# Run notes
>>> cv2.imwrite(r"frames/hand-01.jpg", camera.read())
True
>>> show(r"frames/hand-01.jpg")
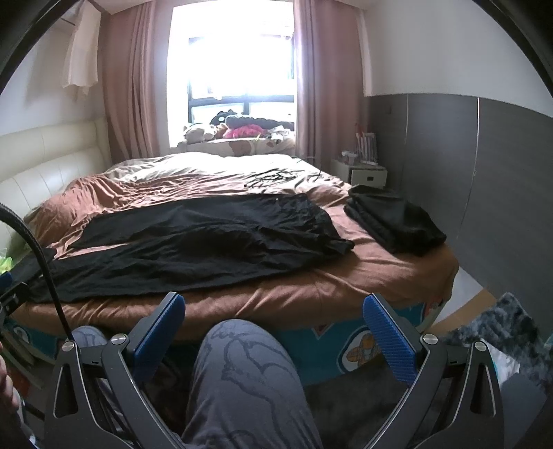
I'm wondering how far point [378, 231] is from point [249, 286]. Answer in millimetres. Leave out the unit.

292

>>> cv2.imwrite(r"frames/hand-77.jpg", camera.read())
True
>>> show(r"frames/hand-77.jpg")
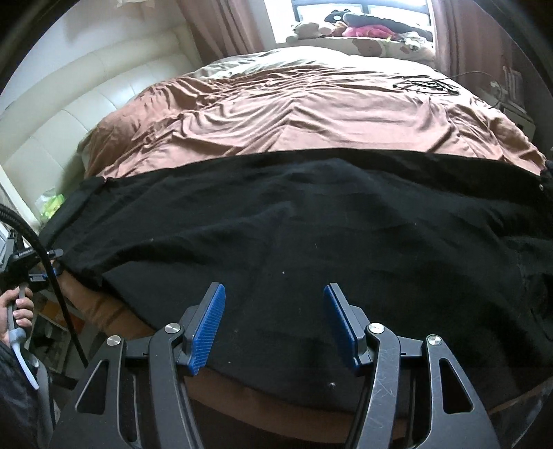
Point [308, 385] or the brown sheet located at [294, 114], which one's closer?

point [308, 385]

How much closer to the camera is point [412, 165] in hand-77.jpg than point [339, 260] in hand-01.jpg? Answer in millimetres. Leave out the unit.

141

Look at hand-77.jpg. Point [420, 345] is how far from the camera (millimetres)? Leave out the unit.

65

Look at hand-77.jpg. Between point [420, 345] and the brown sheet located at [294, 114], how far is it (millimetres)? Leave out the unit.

485

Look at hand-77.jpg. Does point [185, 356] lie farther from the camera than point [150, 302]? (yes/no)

no

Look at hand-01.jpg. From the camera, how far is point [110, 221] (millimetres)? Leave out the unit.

497

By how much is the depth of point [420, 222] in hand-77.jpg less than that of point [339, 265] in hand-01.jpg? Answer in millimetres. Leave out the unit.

176

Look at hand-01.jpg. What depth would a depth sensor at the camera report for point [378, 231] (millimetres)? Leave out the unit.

423

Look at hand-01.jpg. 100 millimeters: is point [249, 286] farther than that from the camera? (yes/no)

yes

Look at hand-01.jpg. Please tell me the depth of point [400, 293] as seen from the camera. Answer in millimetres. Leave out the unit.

304

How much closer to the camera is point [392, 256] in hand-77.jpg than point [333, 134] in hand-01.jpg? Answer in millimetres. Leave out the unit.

1446

